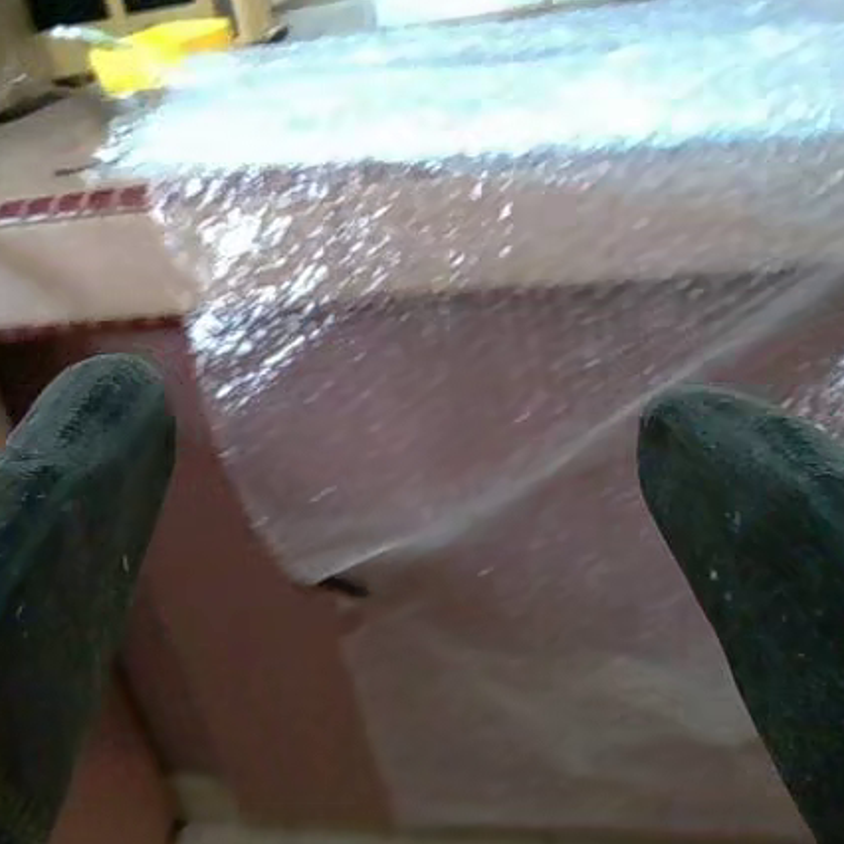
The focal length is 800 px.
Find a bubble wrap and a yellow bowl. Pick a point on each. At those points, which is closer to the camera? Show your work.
Bubble wrap: at (462, 236), depth ≈ 40.0 cm
Yellow bowl: at (131, 68), depth ≈ 55.2 cm
Comparison: 40.0 < 55.2
Closer to the camera: bubble wrap
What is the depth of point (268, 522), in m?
0.49
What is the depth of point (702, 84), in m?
0.36
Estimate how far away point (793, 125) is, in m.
0.35
